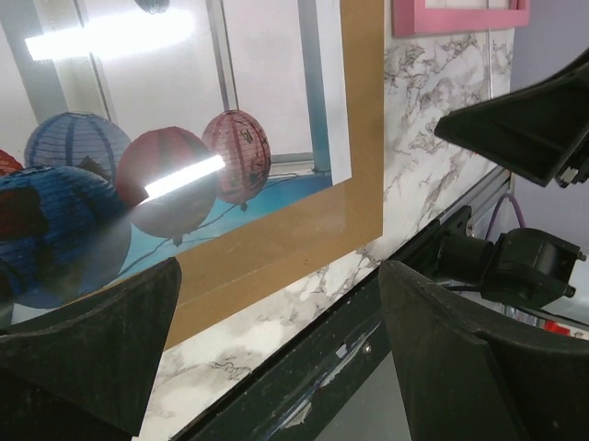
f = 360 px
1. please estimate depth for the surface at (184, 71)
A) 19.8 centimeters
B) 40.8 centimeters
A
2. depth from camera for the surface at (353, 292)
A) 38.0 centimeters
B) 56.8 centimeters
A
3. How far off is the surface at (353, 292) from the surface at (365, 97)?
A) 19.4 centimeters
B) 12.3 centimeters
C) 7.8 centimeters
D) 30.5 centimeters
A
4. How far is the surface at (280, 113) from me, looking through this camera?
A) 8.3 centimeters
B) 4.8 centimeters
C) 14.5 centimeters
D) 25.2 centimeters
D
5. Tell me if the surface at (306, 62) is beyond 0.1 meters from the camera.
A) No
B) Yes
B
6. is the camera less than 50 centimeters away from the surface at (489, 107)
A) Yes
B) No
A
